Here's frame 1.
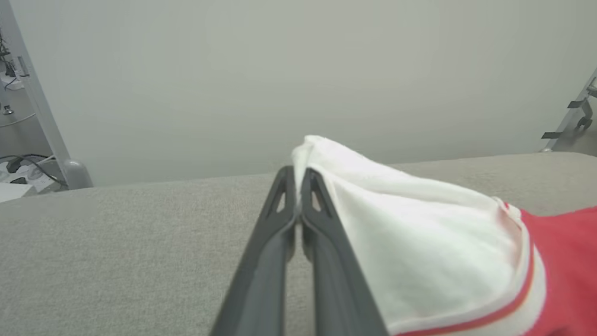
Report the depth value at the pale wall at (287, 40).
49.6 cm
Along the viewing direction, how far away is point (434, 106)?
64.7 cm
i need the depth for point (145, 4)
41.9 cm
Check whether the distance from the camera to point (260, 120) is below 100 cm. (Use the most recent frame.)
yes
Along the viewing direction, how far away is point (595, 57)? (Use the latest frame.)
64.9 cm
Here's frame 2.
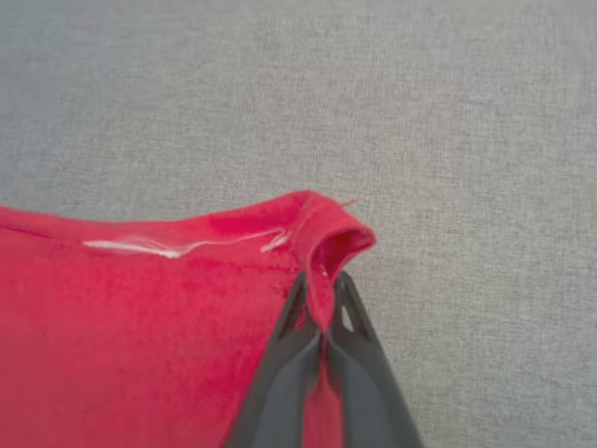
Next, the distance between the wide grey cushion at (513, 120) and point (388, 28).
9.7 cm
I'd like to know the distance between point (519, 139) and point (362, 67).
9.8 cm
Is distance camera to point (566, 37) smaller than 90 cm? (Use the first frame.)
yes
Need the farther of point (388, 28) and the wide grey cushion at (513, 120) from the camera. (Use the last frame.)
point (388, 28)
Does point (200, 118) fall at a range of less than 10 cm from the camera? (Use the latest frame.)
no
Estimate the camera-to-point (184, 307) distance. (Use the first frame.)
23.8 cm
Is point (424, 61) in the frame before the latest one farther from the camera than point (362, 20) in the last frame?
yes
